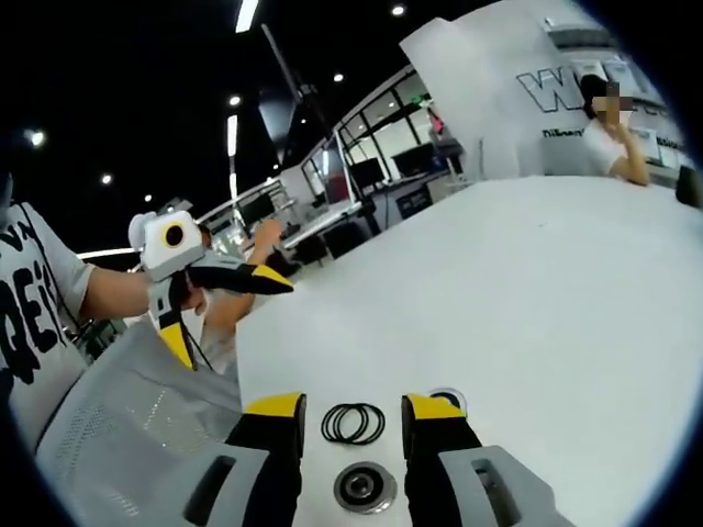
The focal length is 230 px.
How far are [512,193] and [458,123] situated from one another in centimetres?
149.3

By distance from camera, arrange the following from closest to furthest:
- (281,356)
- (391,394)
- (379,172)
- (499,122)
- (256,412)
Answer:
(256,412) → (391,394) → (281,356) → (499,122) → (379,172)

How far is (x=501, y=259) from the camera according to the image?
0.297m

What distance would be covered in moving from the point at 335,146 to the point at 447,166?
1.517 metres

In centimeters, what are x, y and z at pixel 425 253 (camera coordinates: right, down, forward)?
(13.7, -4.8, 42.9)

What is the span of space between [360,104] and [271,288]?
3.435 metres

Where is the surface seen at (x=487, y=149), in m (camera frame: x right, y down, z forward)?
(1.055, -1.019, 1.413)

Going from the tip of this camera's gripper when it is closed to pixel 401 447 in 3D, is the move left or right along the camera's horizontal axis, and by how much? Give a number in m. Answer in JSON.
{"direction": "right", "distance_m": 0.033}

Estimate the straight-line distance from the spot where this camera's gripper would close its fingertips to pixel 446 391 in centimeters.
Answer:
7.7

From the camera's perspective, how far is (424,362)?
0.211m

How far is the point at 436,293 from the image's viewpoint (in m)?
0.303

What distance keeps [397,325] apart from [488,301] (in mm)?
117

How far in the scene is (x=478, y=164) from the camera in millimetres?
1553

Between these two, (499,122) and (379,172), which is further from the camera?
(379,172)

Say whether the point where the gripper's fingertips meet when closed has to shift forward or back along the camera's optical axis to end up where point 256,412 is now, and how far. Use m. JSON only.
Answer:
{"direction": "back", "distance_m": 0.047}

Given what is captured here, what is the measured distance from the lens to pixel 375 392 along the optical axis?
204 millimetres

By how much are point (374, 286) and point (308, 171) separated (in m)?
3.547

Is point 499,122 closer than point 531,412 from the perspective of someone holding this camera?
No

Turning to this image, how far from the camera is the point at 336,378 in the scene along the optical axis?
24.3 cm

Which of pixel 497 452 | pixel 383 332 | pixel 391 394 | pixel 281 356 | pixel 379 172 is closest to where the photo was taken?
pixel 497 452

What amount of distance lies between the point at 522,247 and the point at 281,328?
43.4cm

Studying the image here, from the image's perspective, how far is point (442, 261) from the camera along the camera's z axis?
14.69 inches

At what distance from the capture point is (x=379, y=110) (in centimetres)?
256.9

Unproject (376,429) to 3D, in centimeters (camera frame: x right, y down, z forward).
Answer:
(1.9, 12.8, 16.5)

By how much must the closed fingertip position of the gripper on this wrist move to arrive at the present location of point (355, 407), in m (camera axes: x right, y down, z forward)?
(-0.003, 0.061, 0.070)

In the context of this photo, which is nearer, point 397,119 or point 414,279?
point 414,279

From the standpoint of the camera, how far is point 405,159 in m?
2.096
